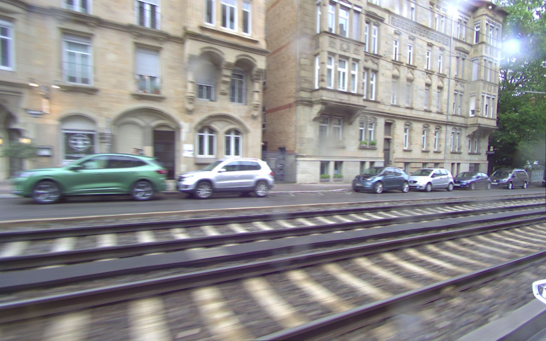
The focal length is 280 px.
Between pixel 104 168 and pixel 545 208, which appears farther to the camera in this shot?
pixel 545 208

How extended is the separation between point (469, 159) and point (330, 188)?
2205 cm

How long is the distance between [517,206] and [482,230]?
648 cm

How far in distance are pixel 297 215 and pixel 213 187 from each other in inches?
190

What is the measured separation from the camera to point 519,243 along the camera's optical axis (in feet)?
20.2

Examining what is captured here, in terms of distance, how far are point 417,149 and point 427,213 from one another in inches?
776

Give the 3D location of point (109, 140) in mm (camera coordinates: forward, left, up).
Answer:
(13743, 8107, 1528)

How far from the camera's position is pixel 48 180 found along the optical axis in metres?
8.71

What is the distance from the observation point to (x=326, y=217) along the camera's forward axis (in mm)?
7990

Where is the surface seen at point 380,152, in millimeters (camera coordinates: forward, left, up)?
(23192, -8736, 1593)

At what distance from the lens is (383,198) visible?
12.6m

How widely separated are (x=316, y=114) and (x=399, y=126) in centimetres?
963

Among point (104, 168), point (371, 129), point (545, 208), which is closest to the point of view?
point (104, 168)

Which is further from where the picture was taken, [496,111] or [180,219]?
[496,111]

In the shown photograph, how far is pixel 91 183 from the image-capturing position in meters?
9.25

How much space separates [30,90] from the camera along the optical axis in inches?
467

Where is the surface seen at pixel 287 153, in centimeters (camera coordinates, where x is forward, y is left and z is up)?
(2011, -86, 131)

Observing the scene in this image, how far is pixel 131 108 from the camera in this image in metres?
13.9

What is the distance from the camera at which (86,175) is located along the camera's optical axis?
916 cm

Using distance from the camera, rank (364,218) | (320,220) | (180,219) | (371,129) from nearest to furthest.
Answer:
(180,219) < (320,220) < (364,218) < (371,129)

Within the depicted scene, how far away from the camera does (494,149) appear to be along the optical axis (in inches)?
1350

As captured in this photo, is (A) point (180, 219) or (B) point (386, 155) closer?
(A) point (180, 219)

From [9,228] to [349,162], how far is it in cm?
1945
